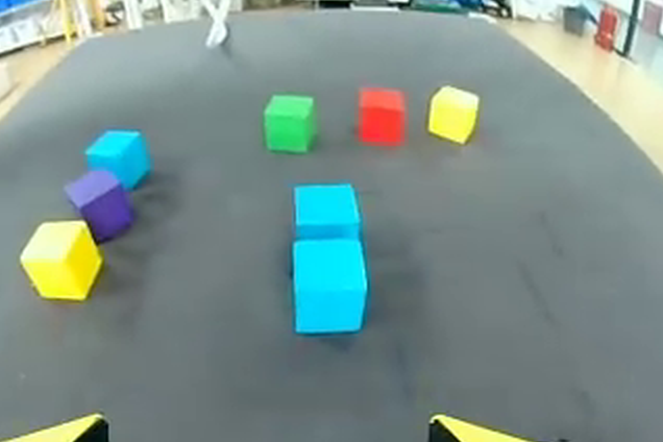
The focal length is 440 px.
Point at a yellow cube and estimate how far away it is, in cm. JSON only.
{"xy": [59, 257], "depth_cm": 20.0}
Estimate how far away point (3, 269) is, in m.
0.24
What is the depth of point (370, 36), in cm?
50.0
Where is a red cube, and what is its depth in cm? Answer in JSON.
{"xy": [380, 105], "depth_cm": 29.5}
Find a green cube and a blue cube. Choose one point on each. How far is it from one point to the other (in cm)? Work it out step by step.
Green cube: at (292, 115), depth ~ 28.8 cm
Blue cube: at (328, 263), depth ~ 18.7 cm
Difference in the image plane ~ 10.2 cm
Depth difference = 28.8 - 18.7 = 10.1 cm
Straight-line distance = sqrt(difference in the image plane**2 + depth difference**2) = sqrt(10.2**2 + 10.1**2) = 14.4 cm
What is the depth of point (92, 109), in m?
0.39
